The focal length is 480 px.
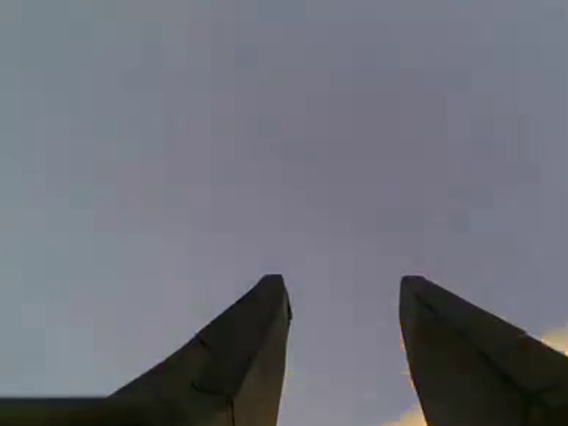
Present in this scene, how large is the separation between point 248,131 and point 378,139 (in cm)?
3.6

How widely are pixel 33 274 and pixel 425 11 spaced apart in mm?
143

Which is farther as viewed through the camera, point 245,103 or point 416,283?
point 245,103

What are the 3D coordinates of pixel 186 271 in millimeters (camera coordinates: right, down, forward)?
(-30, 18, 150)

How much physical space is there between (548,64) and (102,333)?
155mm

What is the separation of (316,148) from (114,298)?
0.266 ft

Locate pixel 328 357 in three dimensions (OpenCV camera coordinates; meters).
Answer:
(0.014, 0.046, 0.151)

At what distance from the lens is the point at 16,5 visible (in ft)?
0.447

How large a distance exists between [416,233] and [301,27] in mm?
65

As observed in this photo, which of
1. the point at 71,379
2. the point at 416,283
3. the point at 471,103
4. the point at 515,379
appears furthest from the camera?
the point at 71,379

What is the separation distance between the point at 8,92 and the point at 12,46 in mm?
13

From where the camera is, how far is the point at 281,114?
0.439 ft

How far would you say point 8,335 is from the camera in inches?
6.51

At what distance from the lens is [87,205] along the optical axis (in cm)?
14.9

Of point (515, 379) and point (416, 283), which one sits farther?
point (416, 283)

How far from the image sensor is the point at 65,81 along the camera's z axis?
14.0cm

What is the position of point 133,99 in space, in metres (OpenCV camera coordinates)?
(-0.043, -0.032, 0.139)

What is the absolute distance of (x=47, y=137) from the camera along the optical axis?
0.145 meters

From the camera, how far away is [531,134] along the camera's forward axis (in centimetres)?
12.6

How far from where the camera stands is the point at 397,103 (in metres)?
0.129

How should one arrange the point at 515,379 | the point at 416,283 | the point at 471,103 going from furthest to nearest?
the point at 471,103
the point at 416,283
the point at 515,379

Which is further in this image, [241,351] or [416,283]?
[416,283]

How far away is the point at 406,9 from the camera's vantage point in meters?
0.123
